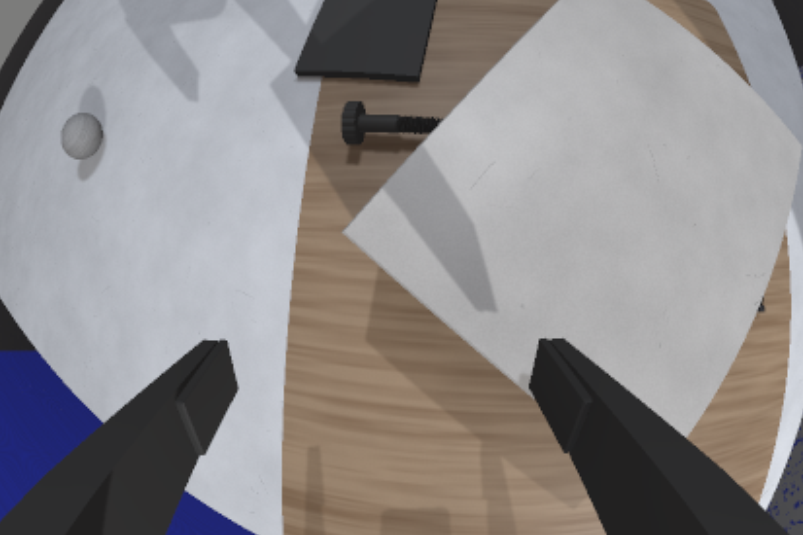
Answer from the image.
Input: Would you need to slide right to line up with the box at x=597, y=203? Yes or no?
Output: yes
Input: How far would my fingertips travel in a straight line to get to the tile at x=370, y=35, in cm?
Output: Close to 20.2 centimeters.
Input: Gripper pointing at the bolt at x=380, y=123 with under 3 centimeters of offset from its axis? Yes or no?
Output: no
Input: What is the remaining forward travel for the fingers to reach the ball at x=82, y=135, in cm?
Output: The ball at x=82, y=135: 15.9 centimeters.
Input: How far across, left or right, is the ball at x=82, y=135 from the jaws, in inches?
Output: Looks like 9.7 inches to the left.
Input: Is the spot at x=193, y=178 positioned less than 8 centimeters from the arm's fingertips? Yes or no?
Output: no
